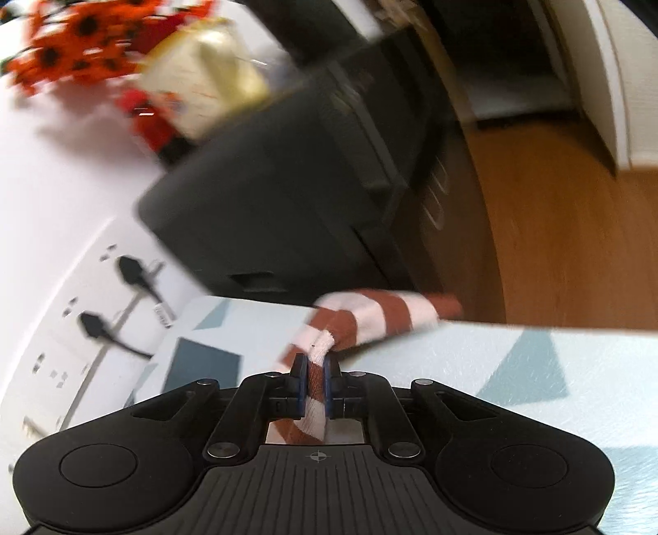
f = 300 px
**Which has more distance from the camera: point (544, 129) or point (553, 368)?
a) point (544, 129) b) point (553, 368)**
a)

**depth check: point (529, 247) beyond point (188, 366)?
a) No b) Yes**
b)

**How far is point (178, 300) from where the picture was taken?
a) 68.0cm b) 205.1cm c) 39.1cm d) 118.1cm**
c)

